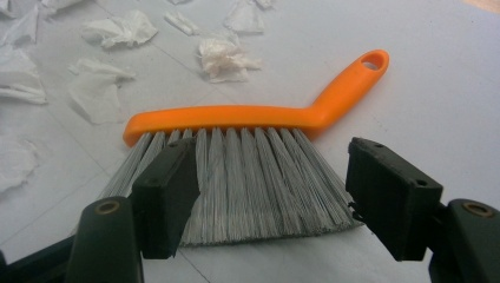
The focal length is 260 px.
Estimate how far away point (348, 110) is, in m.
0.177
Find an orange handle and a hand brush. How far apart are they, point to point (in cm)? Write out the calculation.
Orange handle: pixel (313, 118), depth ~ 15.8 cm
Hand brush: pixel (275, 196), depth ~ 13.3 cm
Difference in the image plane ~ 5.0 cm
Depth difference = 15.8 - 13.3 = 2.5 cm
Distance = sqrt(difference in the image plane**2 + depth difference**2) = sqrt(5.0**2 + 2.5**2) = 5.6 cm
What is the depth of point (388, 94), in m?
0.201
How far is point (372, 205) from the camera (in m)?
0.082
